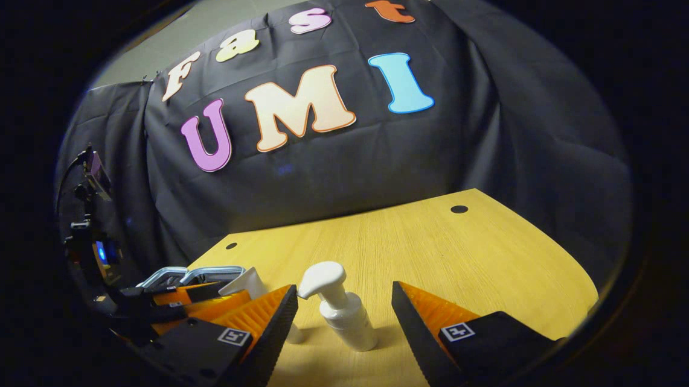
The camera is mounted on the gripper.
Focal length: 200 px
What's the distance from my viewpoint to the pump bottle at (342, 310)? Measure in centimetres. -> 15.6cm.
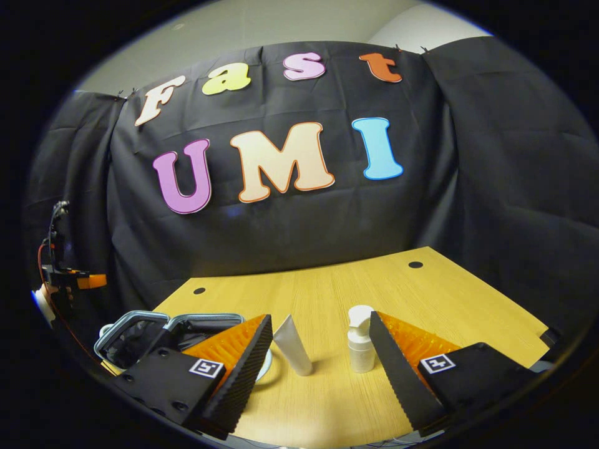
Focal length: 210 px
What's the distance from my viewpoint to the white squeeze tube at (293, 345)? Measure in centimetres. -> 24.6cm.
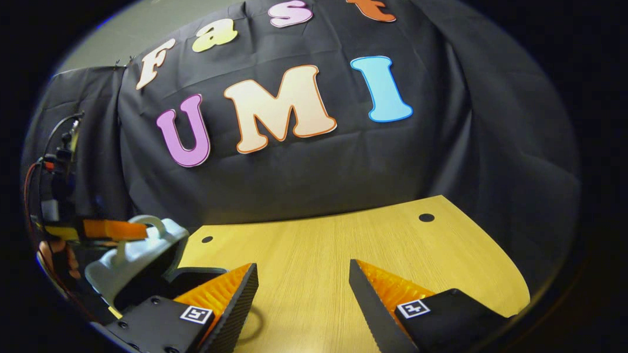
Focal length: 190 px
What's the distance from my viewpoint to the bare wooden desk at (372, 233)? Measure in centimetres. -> 54.6cm.
